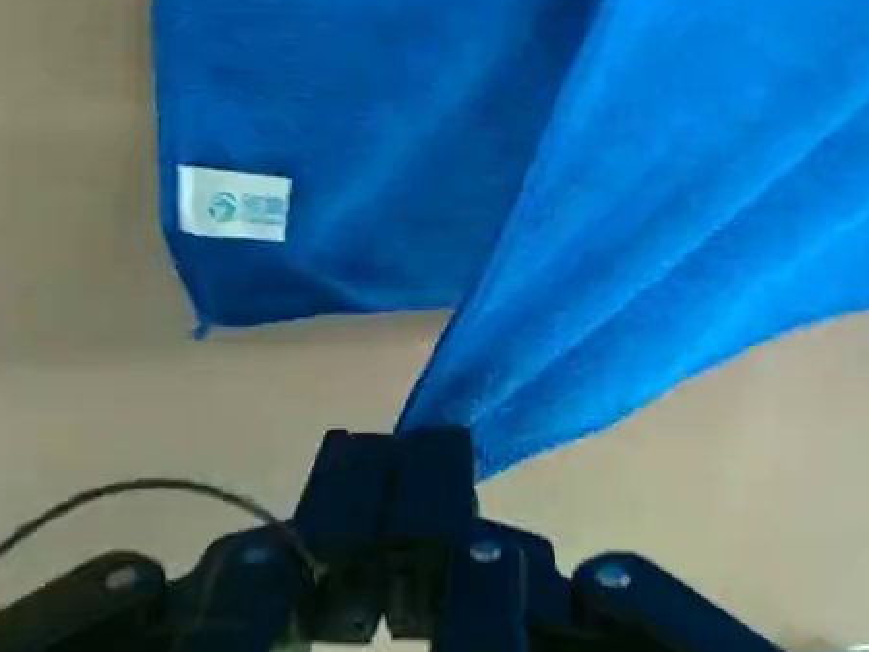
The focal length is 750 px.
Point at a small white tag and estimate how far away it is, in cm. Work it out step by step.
Pixel: (237, 204)
Opposite edges: (179, 199), (288, 212)
Apparent size = √((288 − 179)² + (212 − 199)²) = 110 px
True size ≈ 3.4 cm
Distance = focal length × true size ÷ apparent size = 750 × 3.4 ÷ 110 = 23.2 cm
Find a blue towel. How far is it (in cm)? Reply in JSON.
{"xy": [593, 49], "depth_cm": 22.9}
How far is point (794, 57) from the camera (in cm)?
23.9
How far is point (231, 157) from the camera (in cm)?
23.3
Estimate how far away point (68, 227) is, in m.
0.240
